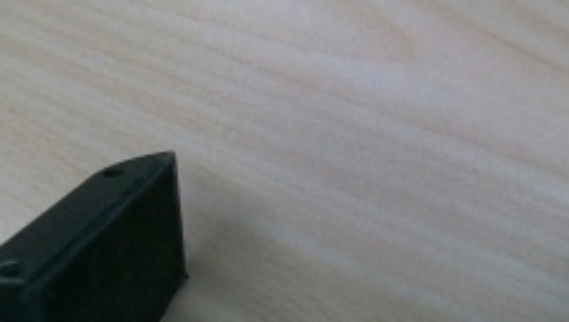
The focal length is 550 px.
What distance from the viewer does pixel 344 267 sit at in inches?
3.91

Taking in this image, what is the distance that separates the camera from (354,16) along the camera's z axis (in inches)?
4.90

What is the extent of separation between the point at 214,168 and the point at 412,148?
0.04 meters

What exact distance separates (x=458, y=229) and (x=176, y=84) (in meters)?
0.07

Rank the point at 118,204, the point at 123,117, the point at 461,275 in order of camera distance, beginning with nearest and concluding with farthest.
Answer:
1. the point at 118,204
2. the point at 461,275
3. the point at 123,117

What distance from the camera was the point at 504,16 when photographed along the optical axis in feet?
0.39

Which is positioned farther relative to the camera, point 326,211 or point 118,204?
point 326,211

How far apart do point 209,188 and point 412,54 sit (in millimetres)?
51

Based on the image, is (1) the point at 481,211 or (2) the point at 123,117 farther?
(2) the point at 123,117

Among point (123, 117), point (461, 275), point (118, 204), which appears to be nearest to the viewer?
point (118, 204)

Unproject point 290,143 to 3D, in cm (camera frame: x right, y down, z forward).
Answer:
(0.2, -0.4, 11.2)

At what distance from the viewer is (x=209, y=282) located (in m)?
0.10

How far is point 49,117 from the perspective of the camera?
122mm

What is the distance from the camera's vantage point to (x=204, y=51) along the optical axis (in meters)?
0.12

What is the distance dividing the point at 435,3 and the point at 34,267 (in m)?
0.10

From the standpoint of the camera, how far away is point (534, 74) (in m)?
0.11

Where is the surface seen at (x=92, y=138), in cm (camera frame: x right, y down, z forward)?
(-3.8, -0.5, 11.9)

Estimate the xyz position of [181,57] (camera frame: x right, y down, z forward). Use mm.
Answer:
(-22, -23, 125)

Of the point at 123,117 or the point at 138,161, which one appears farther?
the point at 123,117

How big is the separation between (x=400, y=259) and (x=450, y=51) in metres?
0.05

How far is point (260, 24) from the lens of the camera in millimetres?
127

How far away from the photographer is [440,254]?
98mm

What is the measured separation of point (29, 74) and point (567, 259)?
117 mm
